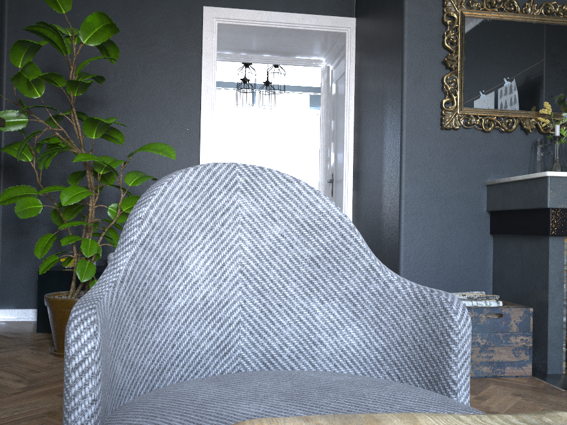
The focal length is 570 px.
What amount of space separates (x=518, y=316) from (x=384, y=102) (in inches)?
61.2

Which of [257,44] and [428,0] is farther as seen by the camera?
[257,44]

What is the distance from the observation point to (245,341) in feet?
3.62

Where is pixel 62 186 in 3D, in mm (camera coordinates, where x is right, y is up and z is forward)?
(-1175, 135, 3078)

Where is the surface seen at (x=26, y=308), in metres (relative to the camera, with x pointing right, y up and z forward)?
(-1.78, -0.67, 4.02)

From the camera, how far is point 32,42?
2.94 meters

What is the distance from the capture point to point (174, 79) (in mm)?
4190

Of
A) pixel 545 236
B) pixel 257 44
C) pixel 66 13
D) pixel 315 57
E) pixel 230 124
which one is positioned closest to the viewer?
pixel 545 236

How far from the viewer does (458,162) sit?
3.26 m

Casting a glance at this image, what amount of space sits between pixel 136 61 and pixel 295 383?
143 inches

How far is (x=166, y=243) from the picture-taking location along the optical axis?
1.01 m

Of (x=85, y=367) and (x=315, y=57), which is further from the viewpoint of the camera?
(x=315, y=57)

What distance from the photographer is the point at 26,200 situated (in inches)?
118

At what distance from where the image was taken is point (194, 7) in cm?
422

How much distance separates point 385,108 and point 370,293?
2610 mm

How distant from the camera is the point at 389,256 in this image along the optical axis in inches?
133

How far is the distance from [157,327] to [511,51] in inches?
118

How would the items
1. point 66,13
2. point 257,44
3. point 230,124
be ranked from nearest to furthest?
point 66,13 → point 257,44 → point 230,124

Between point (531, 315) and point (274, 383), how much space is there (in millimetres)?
2067

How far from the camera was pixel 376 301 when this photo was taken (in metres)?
1.08

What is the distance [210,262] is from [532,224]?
2.23 m

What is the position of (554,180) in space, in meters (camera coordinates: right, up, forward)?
(1.28, 0.15, 2.68)
